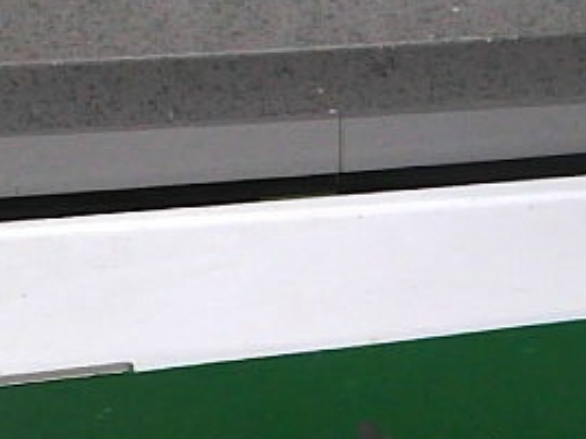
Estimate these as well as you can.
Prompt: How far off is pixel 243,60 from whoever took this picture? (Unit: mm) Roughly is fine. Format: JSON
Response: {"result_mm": 544}

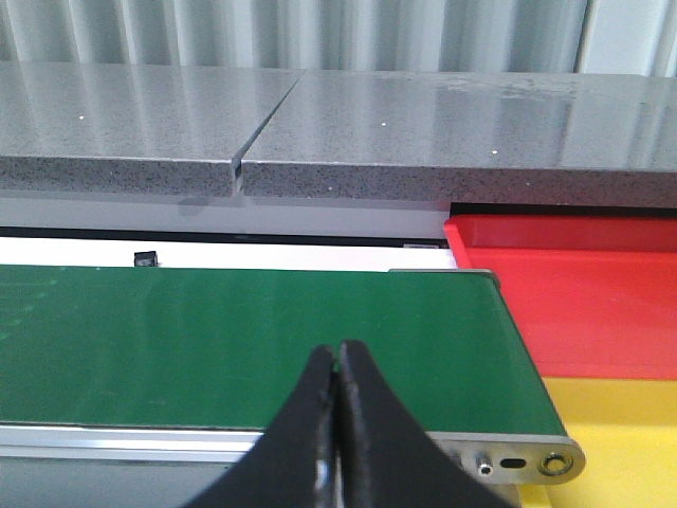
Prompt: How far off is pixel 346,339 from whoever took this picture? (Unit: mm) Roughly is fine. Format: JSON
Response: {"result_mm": 308}

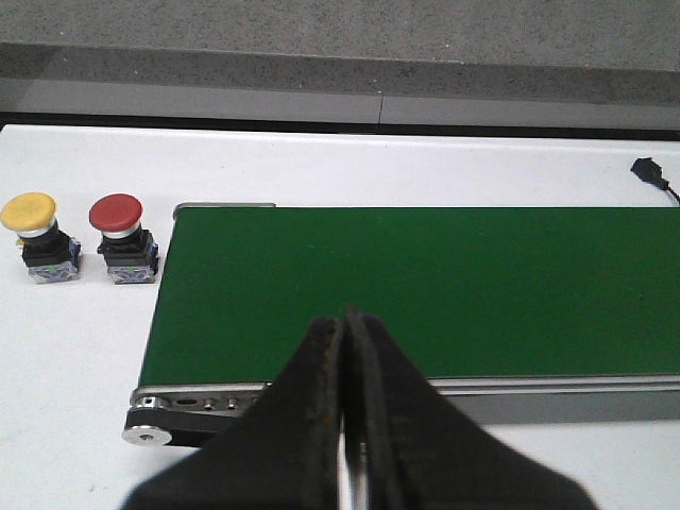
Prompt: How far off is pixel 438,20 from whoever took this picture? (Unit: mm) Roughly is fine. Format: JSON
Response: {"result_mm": 586}

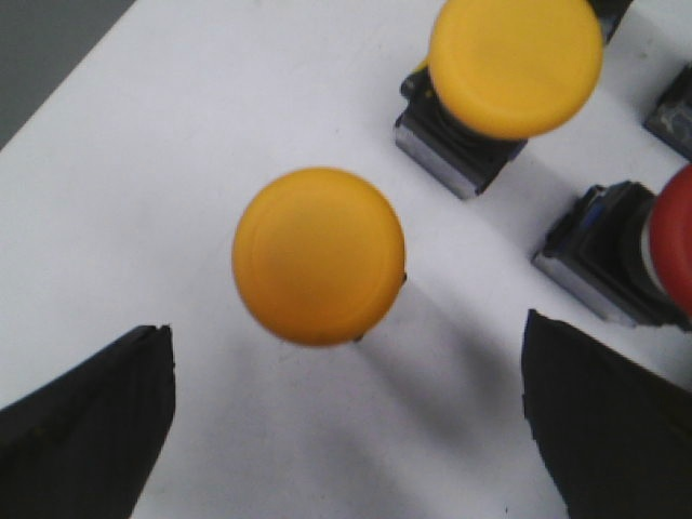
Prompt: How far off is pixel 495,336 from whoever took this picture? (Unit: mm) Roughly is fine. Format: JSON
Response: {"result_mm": 185}

